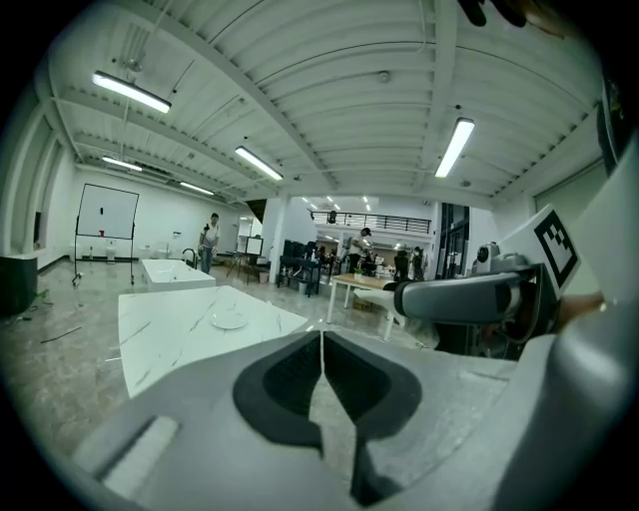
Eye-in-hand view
Distance of the surface at (442, 189) relative to the plate at (229, 320)? (in m) -> 4.22
How far from the camera would you say the plate at (229, 320) is? (in m) -> 0.56
How far is the surface at (318, 321) from where the picture was taken? (in m) -> 2.30
Estimate the depth separation of the surface at (376, 222) relative to the surface at (349, 312). (in m) -> 4.55
What is the distance between the surface at (246, 276) and the surface at (318, 321), measured point to point? (in m) -> 3.09
Along the viewing direction, how far away is the surface at (278, 235)? (in m) -> 4.26
